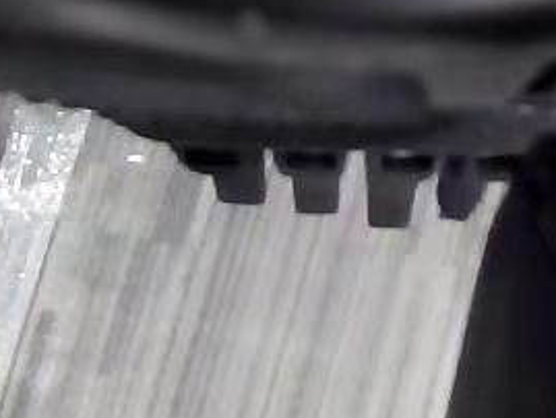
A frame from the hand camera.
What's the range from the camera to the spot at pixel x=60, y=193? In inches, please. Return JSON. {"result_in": 25.1}
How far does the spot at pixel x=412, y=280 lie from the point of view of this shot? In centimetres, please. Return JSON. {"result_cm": 74.8}
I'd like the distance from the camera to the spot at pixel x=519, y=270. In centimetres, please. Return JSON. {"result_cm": 6.0}
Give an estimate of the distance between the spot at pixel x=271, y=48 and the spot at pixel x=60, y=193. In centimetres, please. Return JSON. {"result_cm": 61.4}
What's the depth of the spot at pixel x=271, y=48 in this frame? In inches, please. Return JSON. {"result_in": 2.3}
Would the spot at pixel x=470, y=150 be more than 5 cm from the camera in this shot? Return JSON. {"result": true}
